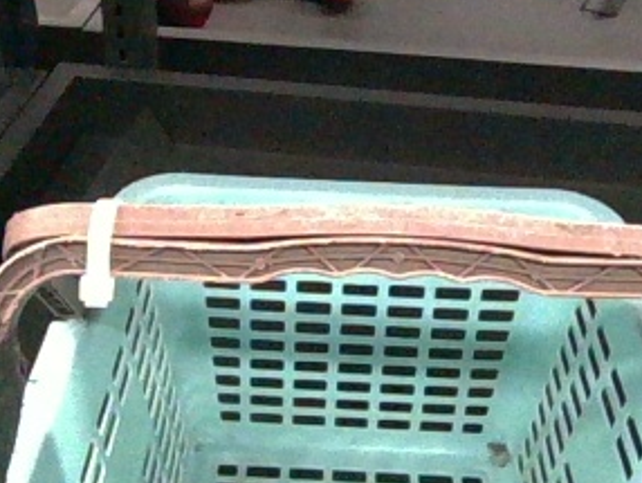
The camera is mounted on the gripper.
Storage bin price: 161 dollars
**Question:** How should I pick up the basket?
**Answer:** Grip it firmly by its rim on both sides and lift it evenly so it stays level.

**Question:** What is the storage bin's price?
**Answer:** 161 dollars

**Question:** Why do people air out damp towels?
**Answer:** Letting towels dry fully helps prevent musty smells and mildew.

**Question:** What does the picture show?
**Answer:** It shows an empty-looking pale teal plastic basket with a pinkish-brown band across the front of the view.

**Question:** What is the distance between the camera and pixel 346,479, in m?
**Answer:** The camera's distance to pixel 346,479 comes out to 0.592 meters.

**Question:** Say the depth of the point @ 389,243. Answer in m.
**Answer:** From the viewpoint of this photo, the point @ 389,243 is 0.294 meters away.

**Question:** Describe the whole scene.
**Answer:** A pale teal plastic basket with rows of rectangular slots fills the lower part of the view. A pinkish-brown band with a wavy, zigzag-patterned edge stretches across it, with a white tie around its left side. Behind it are dark surfaces and a lighter area with partly visible red items at the top.

**Question:** Quick one: pixel 75,176 nearer the lens than the basket @ 257,216?
**Answer:** No

**Question:** If I'm looking through this camera, how far away is pixel 355,257, in m?
**Answer:** By my estimate, pixel 355,257 is 0.296 meters from the camera.

